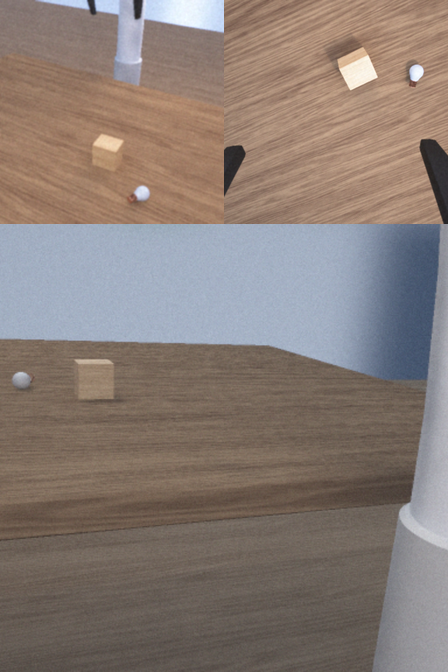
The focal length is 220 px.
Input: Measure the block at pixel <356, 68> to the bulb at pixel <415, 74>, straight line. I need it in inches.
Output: They're about 4.0 inches apart.
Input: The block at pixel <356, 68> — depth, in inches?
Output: Somewhere near 12.0 inches.
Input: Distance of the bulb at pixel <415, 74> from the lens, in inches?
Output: Around 13.3 inches.
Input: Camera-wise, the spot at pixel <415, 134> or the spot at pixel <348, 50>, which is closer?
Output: Going with the spot at pixel <348, 50>.
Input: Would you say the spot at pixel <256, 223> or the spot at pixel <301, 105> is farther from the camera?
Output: Probably the spot at pixel <256, 223>.
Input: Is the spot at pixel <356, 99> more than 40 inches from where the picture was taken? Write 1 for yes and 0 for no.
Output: 0
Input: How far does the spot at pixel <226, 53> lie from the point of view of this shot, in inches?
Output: Looks like 13.1 inches.
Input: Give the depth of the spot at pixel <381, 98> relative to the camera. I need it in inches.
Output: It's roughly 14.9 inches from the lens.
